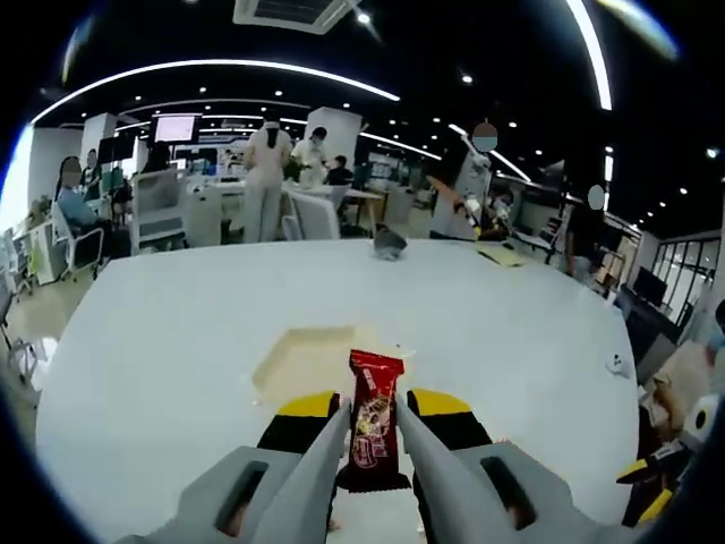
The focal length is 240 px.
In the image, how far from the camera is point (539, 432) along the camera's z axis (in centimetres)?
24.9

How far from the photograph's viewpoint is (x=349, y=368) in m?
0.338

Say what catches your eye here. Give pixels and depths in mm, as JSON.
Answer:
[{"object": "red snack bar", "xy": [374, 419], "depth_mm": 102}, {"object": "shallow cream tray", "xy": [296, 360], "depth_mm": 325}, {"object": "white table", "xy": [169, 351], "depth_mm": 275}]

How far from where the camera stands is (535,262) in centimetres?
136.8

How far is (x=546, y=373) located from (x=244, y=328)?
612mm

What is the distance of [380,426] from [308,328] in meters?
0.278

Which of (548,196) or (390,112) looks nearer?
(548,196)

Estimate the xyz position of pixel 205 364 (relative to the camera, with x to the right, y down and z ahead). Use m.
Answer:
(-0.243, 0.126, 0.283)

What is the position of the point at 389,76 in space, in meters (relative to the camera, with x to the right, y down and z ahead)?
(0.364, -3.541, 3.062)

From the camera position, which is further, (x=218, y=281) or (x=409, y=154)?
(x=409, y=154)

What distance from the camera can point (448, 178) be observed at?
127.0 centimetres

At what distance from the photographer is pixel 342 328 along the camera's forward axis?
38.0 cm

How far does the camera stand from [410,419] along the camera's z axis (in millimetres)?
76

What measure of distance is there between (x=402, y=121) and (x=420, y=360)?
235.10 inches

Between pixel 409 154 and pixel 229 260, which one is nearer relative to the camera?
pixel 229 260

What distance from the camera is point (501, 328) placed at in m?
0.529

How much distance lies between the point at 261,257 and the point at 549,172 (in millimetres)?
2162

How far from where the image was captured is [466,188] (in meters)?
1.247
